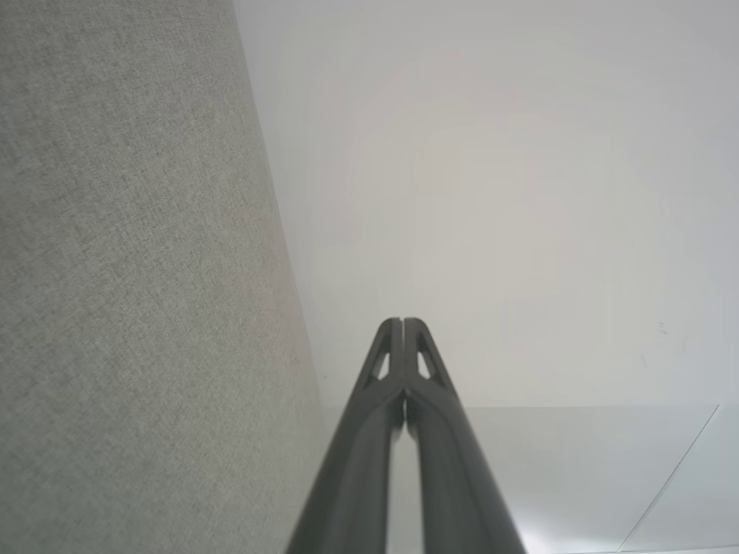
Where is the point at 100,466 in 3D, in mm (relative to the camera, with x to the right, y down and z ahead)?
(-113, 80, 168)

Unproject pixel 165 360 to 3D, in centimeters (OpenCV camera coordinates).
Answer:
(-10.6, 4.3, 20.6)

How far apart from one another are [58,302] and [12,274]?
0.02m

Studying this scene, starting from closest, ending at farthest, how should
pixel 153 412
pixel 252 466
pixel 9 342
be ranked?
pixel 9 342 < pixel 153 412 < pixel 252 466

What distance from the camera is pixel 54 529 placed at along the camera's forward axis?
14.9cm

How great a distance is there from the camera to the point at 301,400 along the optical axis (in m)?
0.45

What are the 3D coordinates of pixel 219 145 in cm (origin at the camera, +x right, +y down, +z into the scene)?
(-10.3, -9.1, 26.5)

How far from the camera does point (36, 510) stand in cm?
14.2

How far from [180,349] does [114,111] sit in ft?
0.40

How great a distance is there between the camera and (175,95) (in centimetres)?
21.9

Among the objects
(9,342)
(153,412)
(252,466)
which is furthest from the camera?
(252,466)

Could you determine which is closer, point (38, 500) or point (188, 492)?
point (38, 500)

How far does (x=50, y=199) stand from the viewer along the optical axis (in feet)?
0.48

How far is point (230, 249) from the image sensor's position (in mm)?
276

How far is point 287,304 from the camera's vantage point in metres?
0.42

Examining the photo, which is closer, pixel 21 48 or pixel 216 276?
pixel 21 48

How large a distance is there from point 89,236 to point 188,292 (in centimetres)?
6.8

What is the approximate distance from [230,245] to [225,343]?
69 mm

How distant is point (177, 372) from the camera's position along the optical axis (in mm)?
215

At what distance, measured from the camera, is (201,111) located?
0.24 meters

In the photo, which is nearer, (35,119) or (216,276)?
(35,119)

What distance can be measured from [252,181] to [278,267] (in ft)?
0.31

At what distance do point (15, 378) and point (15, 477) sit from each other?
0.112 feet
